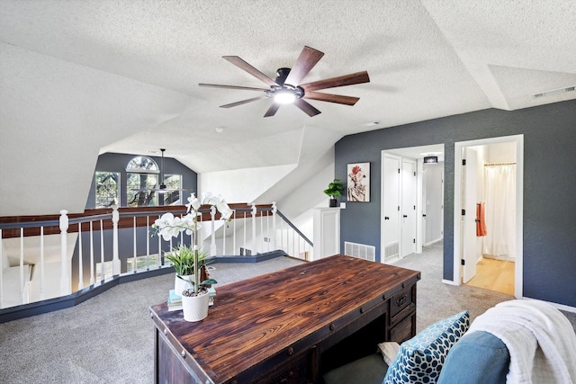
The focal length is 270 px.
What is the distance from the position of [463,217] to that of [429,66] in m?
2.46

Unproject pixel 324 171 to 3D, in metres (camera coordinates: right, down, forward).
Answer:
(0.87, -0.50, 6.35)

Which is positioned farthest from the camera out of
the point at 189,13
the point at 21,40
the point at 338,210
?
the point at 338,210

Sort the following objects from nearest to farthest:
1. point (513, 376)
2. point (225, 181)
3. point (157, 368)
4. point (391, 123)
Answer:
point (513, 376) → point (157, 368) → point (391, 123) → point (225, 181)

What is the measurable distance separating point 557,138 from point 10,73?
18.3 ft

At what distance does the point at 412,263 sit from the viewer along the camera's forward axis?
500cm

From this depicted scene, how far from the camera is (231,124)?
445 centimetres

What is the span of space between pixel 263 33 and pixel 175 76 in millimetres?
1212

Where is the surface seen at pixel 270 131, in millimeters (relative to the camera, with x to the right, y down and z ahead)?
(-326, -1120, 4926)

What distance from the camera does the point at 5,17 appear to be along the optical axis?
5.75ft

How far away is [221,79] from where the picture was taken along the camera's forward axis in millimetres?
2686

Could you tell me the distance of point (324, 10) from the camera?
1.66m

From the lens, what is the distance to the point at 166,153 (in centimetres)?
714

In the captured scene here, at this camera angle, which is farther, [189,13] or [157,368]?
[189,13]

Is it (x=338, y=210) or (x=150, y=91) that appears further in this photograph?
(x=338, y=210)

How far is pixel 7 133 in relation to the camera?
8.83ft

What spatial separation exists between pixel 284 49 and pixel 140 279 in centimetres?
326

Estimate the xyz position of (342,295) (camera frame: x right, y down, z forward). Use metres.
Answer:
(0.32, 0.62, 1.58)

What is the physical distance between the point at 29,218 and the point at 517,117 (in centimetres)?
642

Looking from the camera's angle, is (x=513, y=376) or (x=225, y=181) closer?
(x=513, y=376)

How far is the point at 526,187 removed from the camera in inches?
129

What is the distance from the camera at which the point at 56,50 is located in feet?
7.14

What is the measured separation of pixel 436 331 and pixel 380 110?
3226mm
